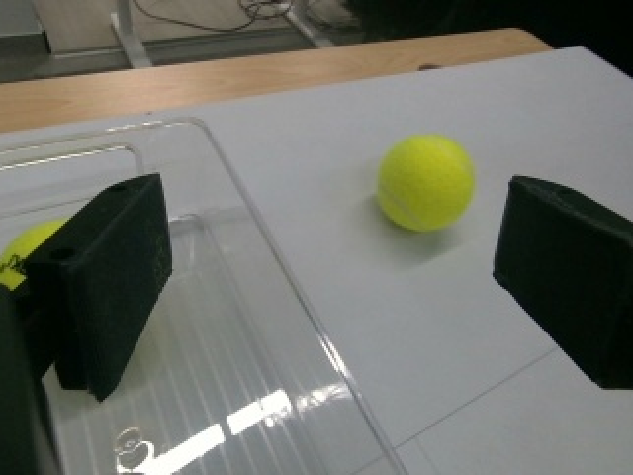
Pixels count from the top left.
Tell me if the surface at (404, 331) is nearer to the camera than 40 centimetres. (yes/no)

yes

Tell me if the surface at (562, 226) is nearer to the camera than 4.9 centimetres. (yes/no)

no

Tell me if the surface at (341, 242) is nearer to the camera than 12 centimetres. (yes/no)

no

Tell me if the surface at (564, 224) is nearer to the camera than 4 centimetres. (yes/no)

no

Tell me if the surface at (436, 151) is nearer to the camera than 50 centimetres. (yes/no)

yes

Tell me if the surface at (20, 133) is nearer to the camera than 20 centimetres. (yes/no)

no

